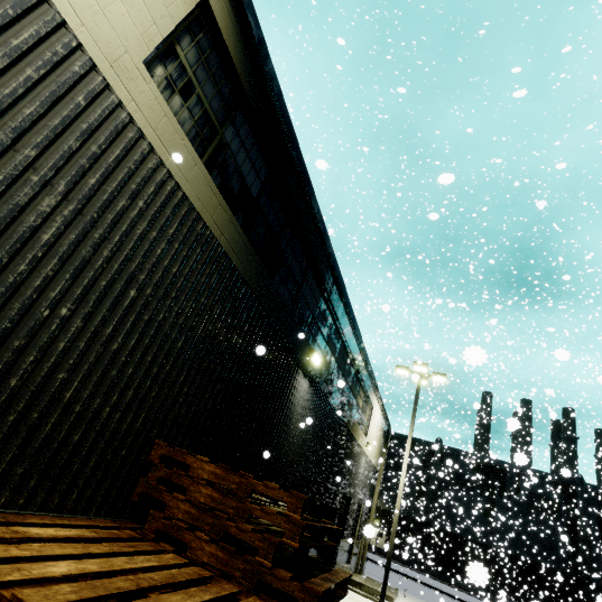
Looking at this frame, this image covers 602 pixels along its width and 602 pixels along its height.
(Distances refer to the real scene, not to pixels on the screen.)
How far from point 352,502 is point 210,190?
14873 millimetres

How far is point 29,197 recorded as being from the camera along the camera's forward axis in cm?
278

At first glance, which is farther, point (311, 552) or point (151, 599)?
point (311, 552)

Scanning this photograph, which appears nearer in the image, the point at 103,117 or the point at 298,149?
the point at 103,117

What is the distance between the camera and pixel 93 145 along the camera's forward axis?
3194 mm

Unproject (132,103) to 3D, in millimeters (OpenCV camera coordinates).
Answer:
(-1661, -1944, 3505)

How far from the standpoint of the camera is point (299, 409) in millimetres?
8497

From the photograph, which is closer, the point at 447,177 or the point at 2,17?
the point at 2,17

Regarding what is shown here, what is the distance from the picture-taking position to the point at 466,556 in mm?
46797

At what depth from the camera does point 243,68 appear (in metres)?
5.04

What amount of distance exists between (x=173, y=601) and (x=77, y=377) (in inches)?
79.4

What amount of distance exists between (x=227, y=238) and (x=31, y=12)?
9.67 ft

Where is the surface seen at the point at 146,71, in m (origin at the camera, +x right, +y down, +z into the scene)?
(-1.57, -2.33, 3.60)

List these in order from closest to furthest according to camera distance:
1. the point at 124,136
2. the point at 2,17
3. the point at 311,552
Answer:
the point at 2,17 → the point at 124,136 → the point at 311,552

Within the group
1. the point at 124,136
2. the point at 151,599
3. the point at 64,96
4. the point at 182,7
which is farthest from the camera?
the point at 182,7

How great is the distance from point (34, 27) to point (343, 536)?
16.8 m

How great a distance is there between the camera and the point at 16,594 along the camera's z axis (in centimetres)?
176

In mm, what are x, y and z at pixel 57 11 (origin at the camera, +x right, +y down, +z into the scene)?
(-1927, -2287, 2803)

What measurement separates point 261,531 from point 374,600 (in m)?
16.1

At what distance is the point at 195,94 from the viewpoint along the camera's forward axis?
4.46 metres

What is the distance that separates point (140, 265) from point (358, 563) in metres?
20.8

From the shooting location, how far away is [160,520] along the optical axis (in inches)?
148

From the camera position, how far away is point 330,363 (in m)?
10.7
